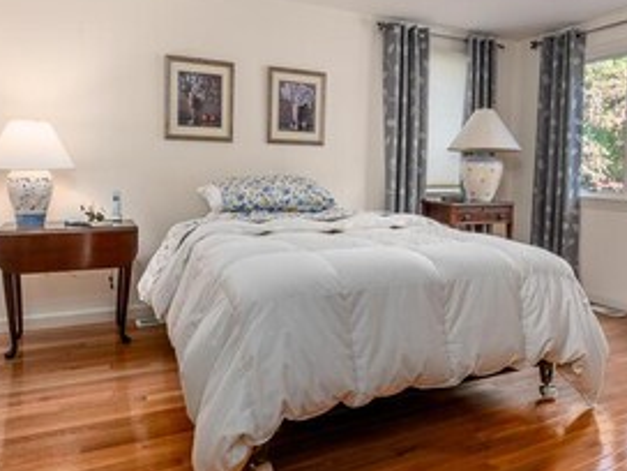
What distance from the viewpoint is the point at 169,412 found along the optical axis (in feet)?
7.84

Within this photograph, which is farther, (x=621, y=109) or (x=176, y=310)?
(x=621, y=109)

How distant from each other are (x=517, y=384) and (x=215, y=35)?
9.51ft

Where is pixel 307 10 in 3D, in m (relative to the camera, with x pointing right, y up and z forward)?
(-0.01, 1.69, 3.92)

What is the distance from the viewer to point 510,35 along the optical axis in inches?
177

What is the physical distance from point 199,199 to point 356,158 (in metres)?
1.24

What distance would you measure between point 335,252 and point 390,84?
2450mm

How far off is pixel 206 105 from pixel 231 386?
8.14ft

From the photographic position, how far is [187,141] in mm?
3743

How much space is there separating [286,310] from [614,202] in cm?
323

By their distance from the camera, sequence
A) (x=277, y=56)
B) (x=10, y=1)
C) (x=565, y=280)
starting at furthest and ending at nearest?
1. (x=277, y=56)
2. (x=10, y=1)
3. (x=565, y=280)

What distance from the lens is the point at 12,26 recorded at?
10.8 feet

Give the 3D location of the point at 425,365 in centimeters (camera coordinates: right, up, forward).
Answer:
(42, -46, 197)

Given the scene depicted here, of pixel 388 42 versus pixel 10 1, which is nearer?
pixel 10 1

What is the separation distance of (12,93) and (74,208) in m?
0.76

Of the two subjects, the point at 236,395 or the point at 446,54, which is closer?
the point at 236,395

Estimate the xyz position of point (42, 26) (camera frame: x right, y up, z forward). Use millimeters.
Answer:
(-1598, 1280, 3360)

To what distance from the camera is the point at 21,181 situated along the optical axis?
3137 millimetres

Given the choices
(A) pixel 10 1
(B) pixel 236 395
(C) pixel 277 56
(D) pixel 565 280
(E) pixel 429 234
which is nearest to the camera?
(B) pixel 236 395

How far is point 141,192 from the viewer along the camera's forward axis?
3674 millimetres

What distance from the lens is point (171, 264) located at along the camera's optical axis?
2763 millimetres

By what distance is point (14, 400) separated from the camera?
250 centimetres

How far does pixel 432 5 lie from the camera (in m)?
3.77
